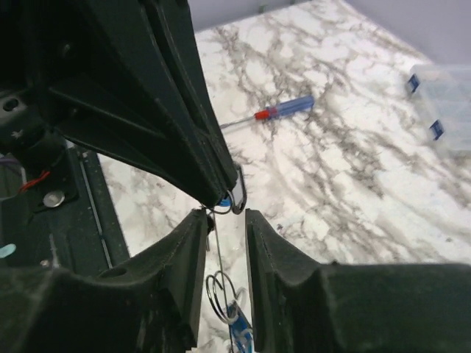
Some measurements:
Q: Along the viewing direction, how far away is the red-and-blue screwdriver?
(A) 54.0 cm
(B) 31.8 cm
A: (A)
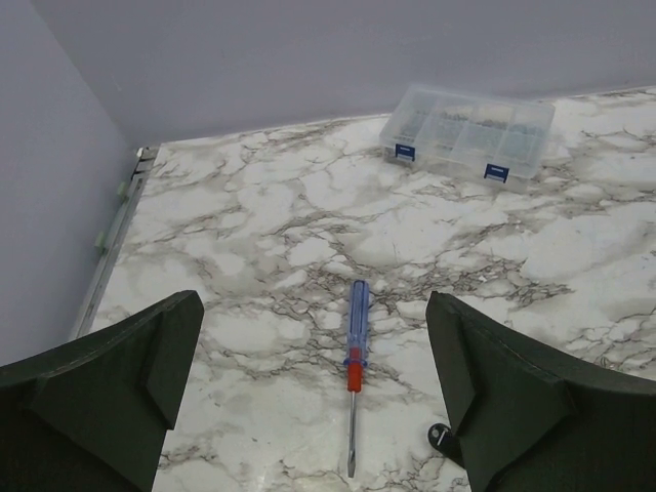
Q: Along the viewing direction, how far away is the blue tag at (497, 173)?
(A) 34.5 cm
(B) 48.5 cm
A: (B)
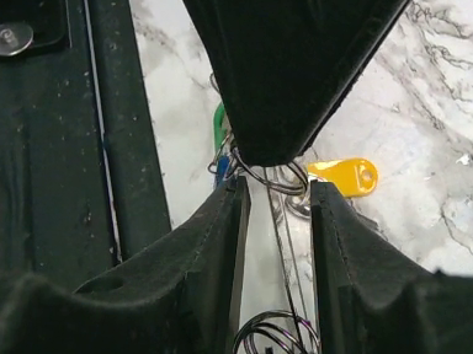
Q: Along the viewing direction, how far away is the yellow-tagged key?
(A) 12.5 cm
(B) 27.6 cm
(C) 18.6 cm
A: (B)
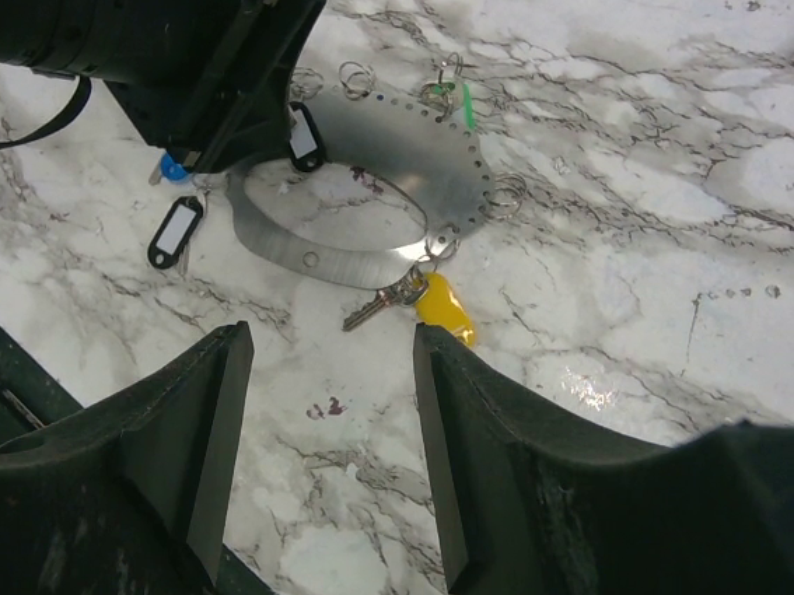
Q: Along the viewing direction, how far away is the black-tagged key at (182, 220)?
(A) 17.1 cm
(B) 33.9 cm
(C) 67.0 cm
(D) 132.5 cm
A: (B)
